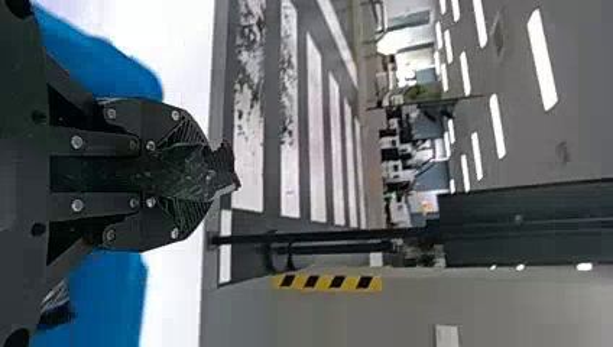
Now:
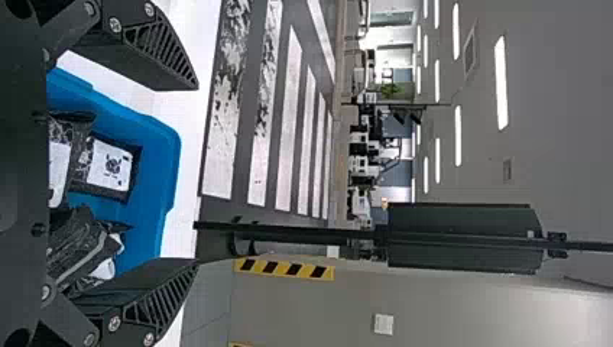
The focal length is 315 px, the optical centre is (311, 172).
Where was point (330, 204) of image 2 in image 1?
[367, 213]
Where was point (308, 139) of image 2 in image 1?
[337, 147]
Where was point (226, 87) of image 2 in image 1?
[247, 96]
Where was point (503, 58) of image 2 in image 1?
[542, 34]
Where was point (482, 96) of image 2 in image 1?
[519, 79]
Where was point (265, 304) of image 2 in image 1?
[310, 322]
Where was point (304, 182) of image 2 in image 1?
[338, 191]
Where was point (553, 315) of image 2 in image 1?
out of view
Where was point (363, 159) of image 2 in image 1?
[397, 164]
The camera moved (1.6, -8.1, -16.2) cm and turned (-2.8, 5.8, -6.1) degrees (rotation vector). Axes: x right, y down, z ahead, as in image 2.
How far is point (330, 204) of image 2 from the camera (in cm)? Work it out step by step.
Same point in image 1: (367, 213)
Lens distortion: small
With the camera's turn undone = (367, 213) rotated by (2.8, -5.8, 6.1) degrees = (331, 201)
Parallax in y = 201 − 204 = -3 px, too small to triangulate
Depth ≈ 692.2 cm
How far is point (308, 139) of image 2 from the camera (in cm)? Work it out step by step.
Same point in image 1: (337, 147)
Lens distortion: small
With the camera's turn undone = (337, 147) rotated by (2.8, -5.8, 6.1) degrees = (308, 133)
Parallax in y = 133 − 139 = -6 px, too small to triangulate
Depth ≈ 481.6 cm
